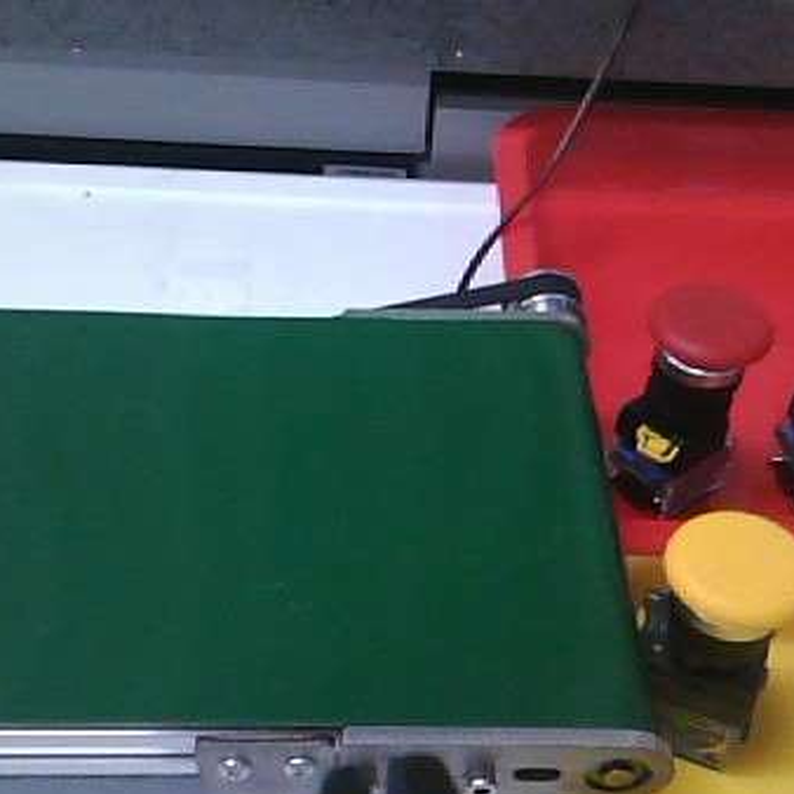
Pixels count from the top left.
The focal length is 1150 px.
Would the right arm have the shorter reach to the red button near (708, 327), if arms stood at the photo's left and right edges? yes
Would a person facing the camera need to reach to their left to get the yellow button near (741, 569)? yes
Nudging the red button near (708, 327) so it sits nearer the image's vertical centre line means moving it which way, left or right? left
